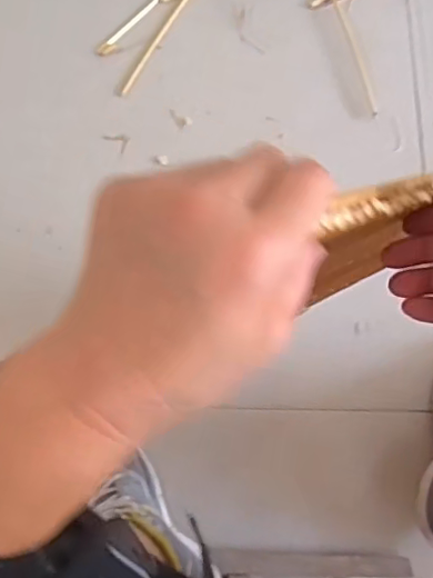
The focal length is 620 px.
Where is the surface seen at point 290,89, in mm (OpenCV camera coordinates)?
(109, -293, 909)

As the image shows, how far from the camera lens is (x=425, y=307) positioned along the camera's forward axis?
32.1 cm

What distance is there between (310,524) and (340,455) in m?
0.133

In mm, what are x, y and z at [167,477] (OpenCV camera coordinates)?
(-87, 334, 1115)

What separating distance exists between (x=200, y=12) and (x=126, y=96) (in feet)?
0.605

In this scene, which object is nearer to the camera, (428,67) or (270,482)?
(428,67)

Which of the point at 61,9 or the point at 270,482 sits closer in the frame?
the point at 61,9

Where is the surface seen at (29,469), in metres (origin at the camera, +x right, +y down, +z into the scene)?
(-0.065, 0.063, 0.220)

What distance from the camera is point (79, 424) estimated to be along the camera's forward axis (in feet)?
0.719

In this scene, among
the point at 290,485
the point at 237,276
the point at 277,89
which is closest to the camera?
the point at 237,276

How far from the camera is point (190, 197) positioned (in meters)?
0.204

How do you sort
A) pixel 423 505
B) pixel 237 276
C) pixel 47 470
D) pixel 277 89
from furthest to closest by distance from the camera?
pixel 277 89 → pixel 423 505 → pixel 47 470 → pixel 237 276

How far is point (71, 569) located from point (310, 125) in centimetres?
74.8

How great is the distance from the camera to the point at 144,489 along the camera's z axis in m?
0.694

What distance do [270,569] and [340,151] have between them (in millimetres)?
548

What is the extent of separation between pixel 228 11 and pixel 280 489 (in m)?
0.773

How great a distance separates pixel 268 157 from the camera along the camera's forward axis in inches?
8.99

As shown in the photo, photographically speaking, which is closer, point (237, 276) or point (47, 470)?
point (237, 276)

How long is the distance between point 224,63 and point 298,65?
0.360 ft

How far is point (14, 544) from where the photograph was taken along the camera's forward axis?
233 mm

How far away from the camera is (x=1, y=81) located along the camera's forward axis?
36.15 inches

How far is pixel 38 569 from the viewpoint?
25.1 centimetres

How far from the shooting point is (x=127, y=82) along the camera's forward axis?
0.925 metres
